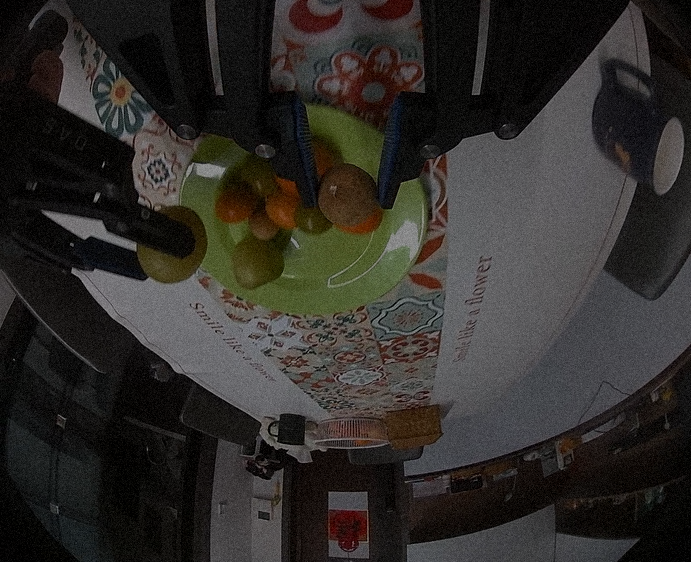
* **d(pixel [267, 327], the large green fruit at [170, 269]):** 0.25 metres
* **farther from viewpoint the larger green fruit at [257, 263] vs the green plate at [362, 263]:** the green plate
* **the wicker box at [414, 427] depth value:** 0.64 metres
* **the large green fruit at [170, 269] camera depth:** 0.13 metres
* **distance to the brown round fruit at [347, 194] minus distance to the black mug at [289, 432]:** -0.57 metres
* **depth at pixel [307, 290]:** 0.28 metres
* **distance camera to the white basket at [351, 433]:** 0.69 metres
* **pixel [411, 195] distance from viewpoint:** 0.20 metres
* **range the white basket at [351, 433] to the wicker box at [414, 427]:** 0.19 metres
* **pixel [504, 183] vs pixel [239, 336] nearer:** pixel [504, 183]
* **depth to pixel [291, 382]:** 0.51 metres
